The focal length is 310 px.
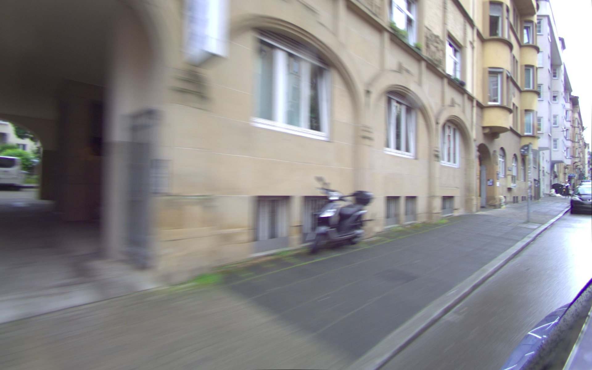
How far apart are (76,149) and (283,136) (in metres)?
6.22

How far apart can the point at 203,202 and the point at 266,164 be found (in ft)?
4.63

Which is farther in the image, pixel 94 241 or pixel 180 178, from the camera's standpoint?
pixel 94 241

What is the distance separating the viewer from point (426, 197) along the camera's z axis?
10016 millimetres

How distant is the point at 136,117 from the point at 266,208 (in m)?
2.46

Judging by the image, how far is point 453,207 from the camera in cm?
1194

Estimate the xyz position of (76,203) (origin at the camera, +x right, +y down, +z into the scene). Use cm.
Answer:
(-574, 57, 816)

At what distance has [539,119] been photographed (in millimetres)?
22805

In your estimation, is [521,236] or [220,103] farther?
[521,236]

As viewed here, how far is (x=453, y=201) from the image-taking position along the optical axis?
10.7 m

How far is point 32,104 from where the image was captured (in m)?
10.6

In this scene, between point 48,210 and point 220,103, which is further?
point 48,210

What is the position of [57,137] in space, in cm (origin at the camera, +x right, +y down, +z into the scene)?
(-720, -129, 939)

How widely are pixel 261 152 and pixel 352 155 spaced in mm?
2680

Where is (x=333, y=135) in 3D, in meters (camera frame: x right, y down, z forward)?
(0.88, -0.95, 6.59)

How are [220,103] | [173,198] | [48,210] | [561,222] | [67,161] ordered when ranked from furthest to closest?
[561,222]
[48,210]
[67,161]
[220,103]
[173,198]

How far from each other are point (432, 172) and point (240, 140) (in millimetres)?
7662

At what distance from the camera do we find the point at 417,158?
9576 millimetres

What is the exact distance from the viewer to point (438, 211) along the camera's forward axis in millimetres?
10199

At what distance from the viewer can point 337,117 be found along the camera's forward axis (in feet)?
21.9

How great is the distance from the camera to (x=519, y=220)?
36.2 feet

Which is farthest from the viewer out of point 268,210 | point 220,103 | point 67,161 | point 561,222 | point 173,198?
point 561,222

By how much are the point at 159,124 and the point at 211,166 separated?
880 millimetres
